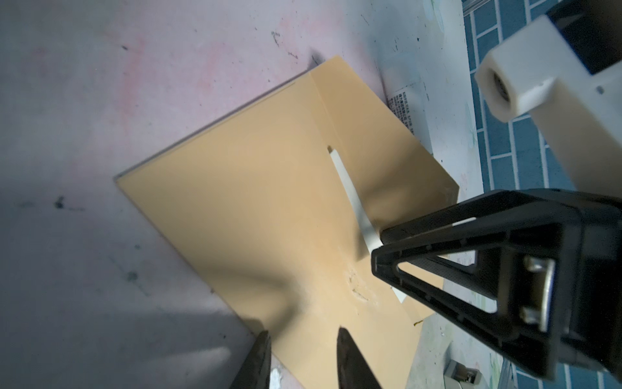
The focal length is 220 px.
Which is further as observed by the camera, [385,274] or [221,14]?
[385,274]

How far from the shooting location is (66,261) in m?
0.061

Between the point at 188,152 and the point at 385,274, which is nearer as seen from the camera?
the point at 188,152

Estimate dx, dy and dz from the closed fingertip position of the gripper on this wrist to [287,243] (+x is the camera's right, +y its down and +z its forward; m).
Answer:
(-0.007, -0.037, 0.014)

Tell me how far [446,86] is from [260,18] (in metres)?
0.330

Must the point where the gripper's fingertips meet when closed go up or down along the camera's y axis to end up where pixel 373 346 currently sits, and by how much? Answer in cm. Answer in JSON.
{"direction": "down", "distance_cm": 3.4}

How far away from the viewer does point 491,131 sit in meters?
0.486

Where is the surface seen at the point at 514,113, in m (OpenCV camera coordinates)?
(0.109, -0.048, 0.113)

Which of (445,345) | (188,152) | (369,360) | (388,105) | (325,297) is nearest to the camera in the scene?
(188,152)

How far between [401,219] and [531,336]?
84mm

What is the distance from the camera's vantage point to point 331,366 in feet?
0.401

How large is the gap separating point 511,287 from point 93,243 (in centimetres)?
15.5

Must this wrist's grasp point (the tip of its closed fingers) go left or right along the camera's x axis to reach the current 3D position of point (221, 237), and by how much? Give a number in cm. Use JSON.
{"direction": "left", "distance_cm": 3.2}

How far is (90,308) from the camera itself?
0.063 metres

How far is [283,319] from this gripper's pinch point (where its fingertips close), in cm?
1.4

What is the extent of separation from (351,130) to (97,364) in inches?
5.87

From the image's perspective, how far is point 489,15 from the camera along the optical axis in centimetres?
46.7

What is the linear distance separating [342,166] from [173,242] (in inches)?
4.02

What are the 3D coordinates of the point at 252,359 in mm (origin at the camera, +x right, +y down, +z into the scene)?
(-17, 47, 76)

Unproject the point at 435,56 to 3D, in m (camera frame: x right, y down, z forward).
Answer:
(0.183, -0.200, 0.299)

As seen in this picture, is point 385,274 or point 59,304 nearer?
point 59,304

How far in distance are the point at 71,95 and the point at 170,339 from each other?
0.255 ft

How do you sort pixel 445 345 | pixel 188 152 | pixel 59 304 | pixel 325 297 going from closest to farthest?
pixel 59 304 < pixel 188 152 < pixel 325 297 < pixel 445 345

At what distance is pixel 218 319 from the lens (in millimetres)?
86

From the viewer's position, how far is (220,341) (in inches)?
3.40

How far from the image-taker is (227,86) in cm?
9.5

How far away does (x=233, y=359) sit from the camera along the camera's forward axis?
0.089 metres
